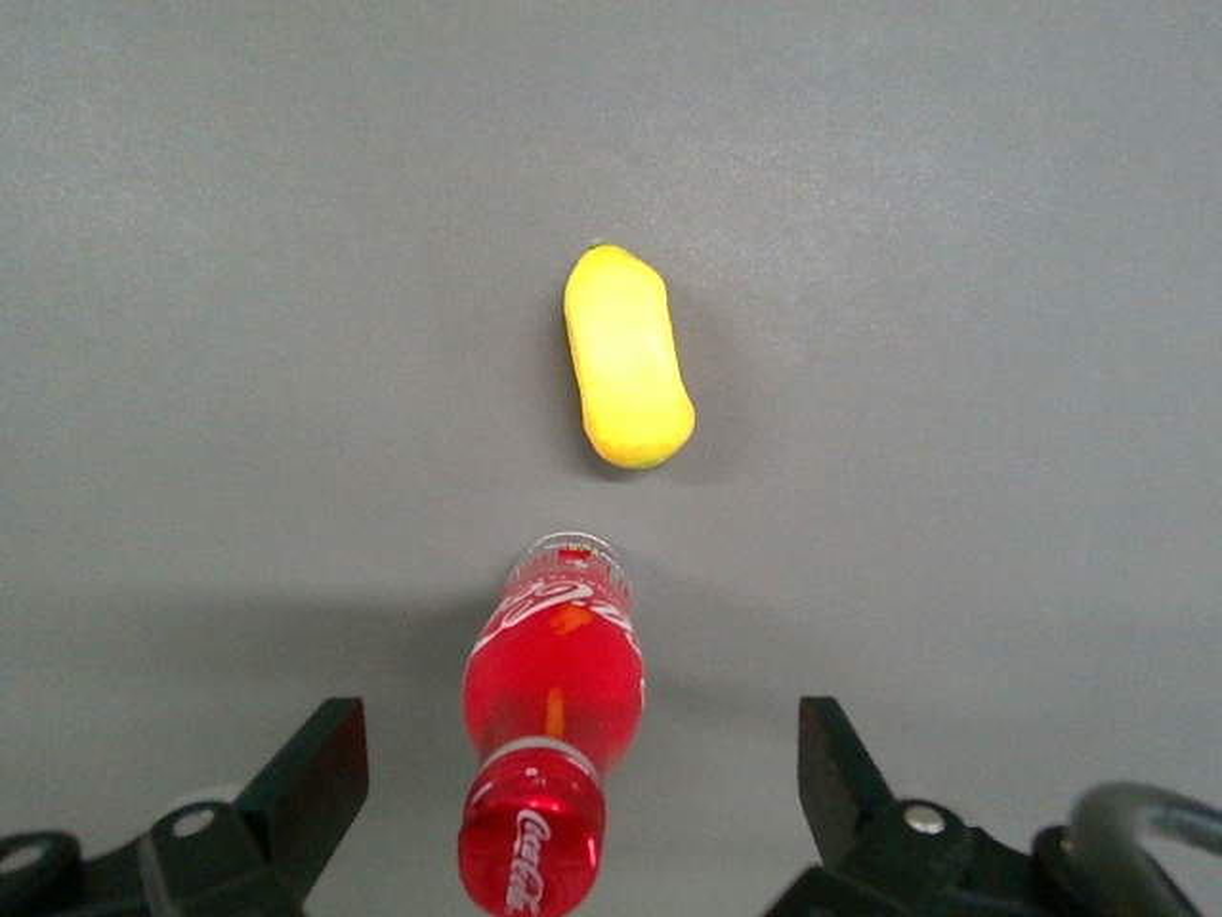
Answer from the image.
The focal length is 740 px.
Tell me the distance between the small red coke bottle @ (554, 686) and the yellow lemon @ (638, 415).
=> 11.4cm
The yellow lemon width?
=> 3.5cm
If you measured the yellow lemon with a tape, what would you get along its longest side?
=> 8.4cm
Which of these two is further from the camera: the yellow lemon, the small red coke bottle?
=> The yellow lemon
